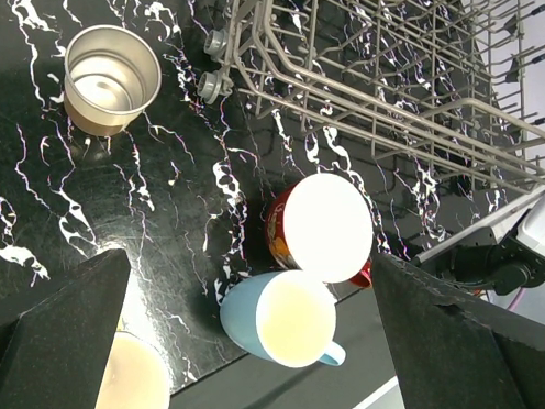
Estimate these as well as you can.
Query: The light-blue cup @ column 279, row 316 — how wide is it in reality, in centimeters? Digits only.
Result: 7.8
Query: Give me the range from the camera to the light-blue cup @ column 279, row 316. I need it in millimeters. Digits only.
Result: 391
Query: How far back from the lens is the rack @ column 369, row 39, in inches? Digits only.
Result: 24.6
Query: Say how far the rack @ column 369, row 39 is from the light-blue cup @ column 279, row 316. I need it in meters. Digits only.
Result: 0.441
